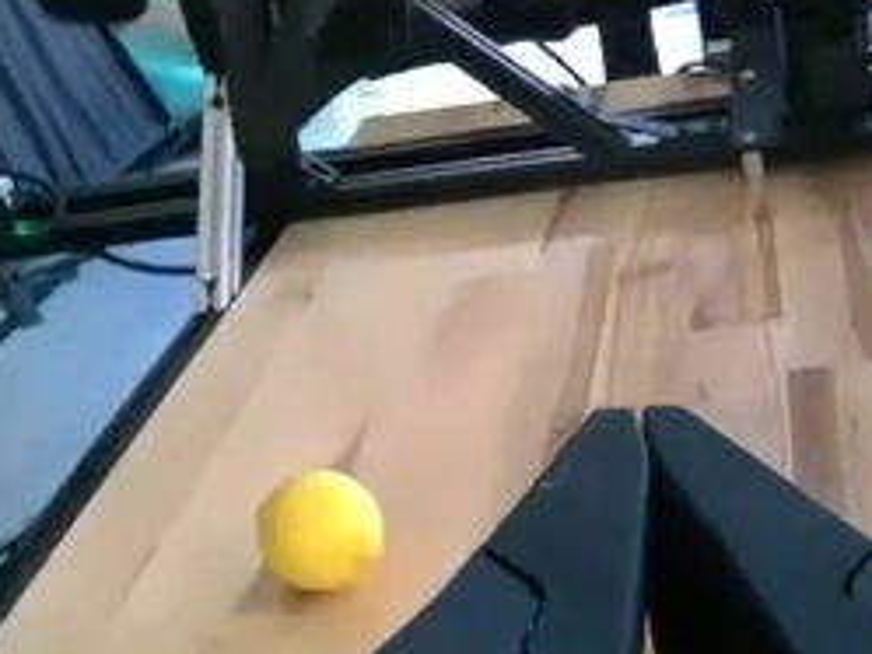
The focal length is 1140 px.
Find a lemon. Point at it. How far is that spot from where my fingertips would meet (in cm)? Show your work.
Where the fingertips would meet: at (659, 447), depth ≈ 10.9 cm
Lemon: at (323, 529), depth ≈ 41.5 cm
Forward = object depth - fingertip depth = 41.5 - 10.9 = 30.6 cm
Right of the fingertips ≈ -9.2 cm
Down from the fingertips ≈ 8.2 cm
Straight-line distance = √(forward² + right² + down²) = √(30.6² + (-9.2)² + 8.2²) = 33.0 cm
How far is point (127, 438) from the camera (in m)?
0.558
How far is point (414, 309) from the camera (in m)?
0.617
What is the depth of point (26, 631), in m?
0.445
